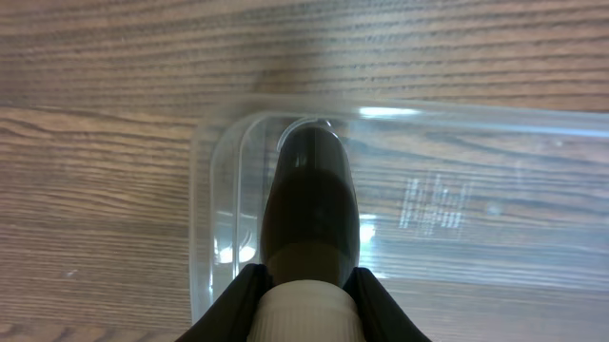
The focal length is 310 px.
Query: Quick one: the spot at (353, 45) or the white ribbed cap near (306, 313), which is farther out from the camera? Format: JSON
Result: {"answer": "spot at (353, 45)"}
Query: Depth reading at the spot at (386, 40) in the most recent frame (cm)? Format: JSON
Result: {"answer_cm": 17.3}
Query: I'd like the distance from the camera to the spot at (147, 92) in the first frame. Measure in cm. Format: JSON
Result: {"answer_cm": 18.1}
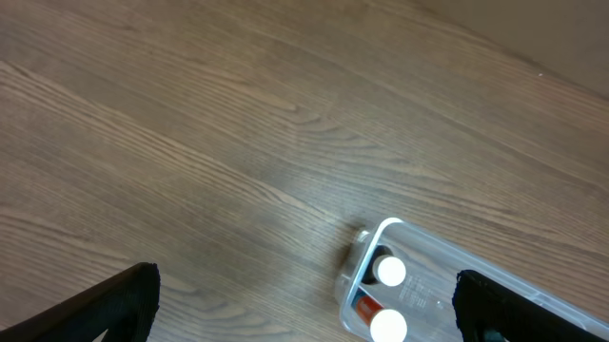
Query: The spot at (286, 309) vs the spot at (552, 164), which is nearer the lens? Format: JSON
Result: {"answer": "spot at (286, 309)"}
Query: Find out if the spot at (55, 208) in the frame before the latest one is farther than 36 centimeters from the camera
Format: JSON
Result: {"answer": false}
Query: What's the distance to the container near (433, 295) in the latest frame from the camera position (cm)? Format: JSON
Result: {"answer_cm": 43.4}
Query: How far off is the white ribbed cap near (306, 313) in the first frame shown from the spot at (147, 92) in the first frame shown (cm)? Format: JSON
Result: {"answer_cm": 16.7}
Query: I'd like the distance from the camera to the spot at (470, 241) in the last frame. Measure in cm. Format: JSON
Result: {"answer_cm": 45.4}
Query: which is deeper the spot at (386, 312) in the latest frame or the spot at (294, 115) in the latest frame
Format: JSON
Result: {"answer": "spot at (294, 115) in the latest frame"}
